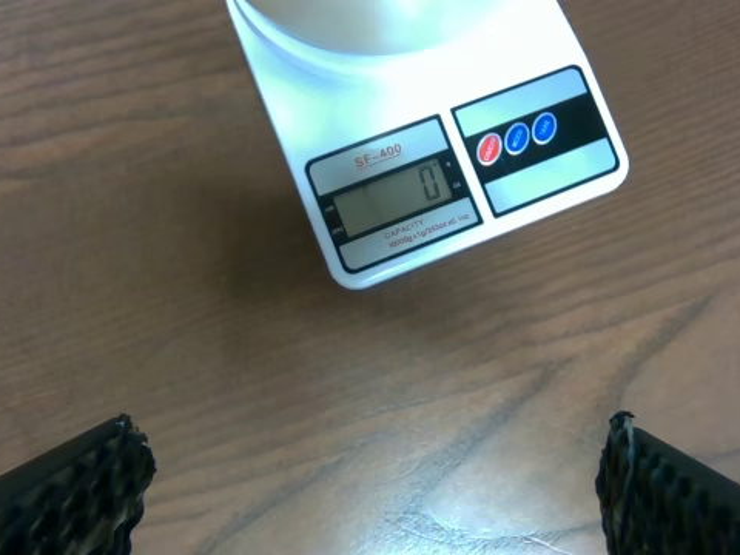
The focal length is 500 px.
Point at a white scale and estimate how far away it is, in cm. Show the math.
Pixel: (452, 141)
Endpoints: (284, 149), (574, 36)
Span in the image = sqrt((574 - 284)^2 + (149 - 36)^2) = 311 px
True span: about 15.0 cm
Depth = focal length * true span / span in the image = 500 * 15.0 / 311 = 24.1 cm
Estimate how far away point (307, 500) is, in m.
0.221
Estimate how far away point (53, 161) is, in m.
0.247
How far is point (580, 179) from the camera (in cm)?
23.5
